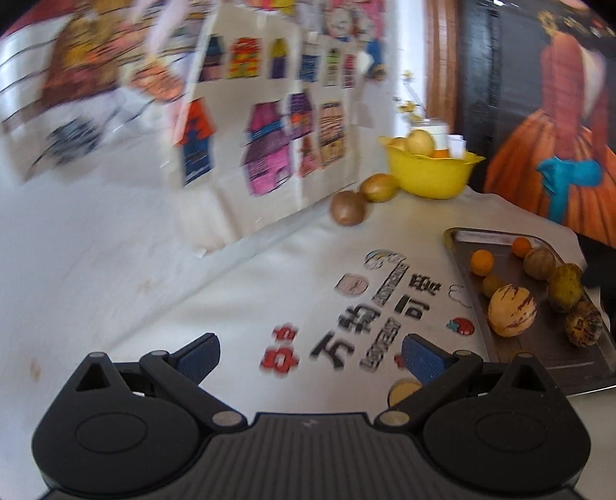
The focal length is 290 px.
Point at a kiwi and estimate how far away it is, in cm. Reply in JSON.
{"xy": [349, 205], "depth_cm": 41.2}
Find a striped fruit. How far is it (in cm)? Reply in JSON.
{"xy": [512, 309], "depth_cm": 21.4}
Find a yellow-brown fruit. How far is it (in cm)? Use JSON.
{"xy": [539, 262], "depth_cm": 29.2}
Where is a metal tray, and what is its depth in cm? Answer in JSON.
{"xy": [462, 242], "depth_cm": 39.1}
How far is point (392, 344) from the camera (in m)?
0.24
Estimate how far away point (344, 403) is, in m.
0.19
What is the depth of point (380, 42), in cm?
44.4
